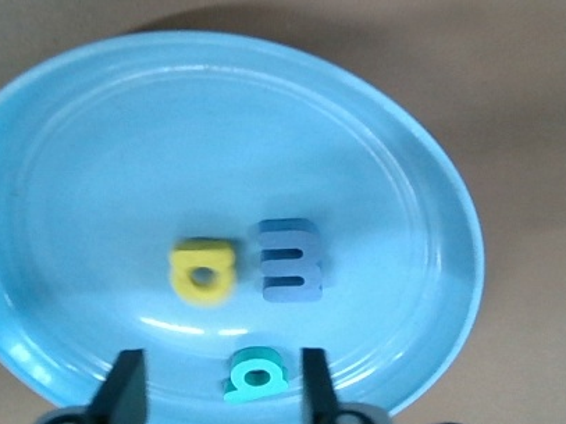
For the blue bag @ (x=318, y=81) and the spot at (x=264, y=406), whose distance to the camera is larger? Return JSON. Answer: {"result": null}
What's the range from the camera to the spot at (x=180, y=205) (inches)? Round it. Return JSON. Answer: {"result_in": 8}
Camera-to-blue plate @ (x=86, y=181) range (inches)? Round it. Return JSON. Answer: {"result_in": 8}
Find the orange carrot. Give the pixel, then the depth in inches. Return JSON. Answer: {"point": null, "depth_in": null}
